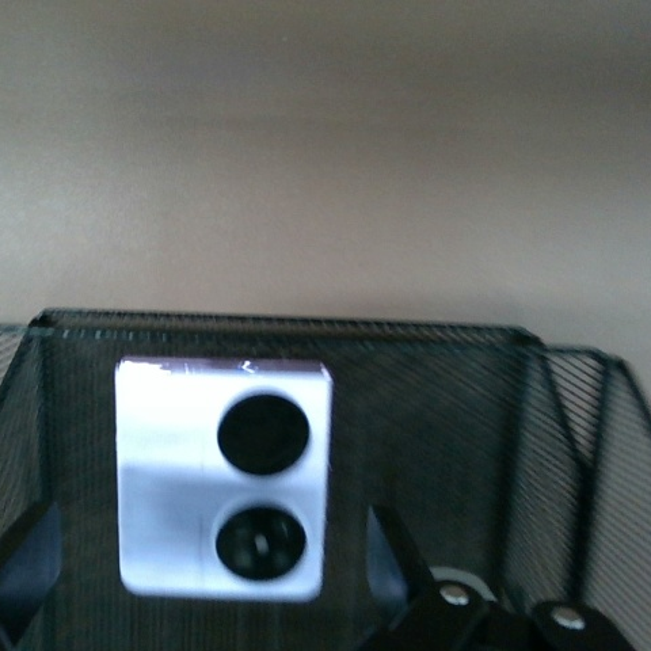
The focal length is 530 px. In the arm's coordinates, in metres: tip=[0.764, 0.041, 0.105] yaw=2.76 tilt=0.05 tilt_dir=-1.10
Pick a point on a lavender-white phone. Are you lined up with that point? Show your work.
Lavender-white phone: at (224, 478)
Spot straight below the gripper: (233, 447)
Error right in the image ~ -0.005 m
Error up in the image ~ -0.015 m
Image right, in the arm's axes = (cos(yaw), sin(yaw)) = (cos(2.76), sin(2.76)) = (-0.928, 0.372)
Image up, in the arm's axes = (-sin(yaw), cos(yaw)) = (-0.372, -0.928)
Move = error right * image right + error up * image up = -0.005 * (-0.928, 0.372) + (-0.015) * (-0.372, -0.928) = (0.010, 0.012) m
Target = tip + move = (0.764, 0.041) + (0.010, 0.012) = (0.774, 0.053) m
Distance to move = sqrt(0.010**2 + 0.012**2) = 0.016 m
Lined up (within 0.02 m)? 0.016 < 0.02, so yes
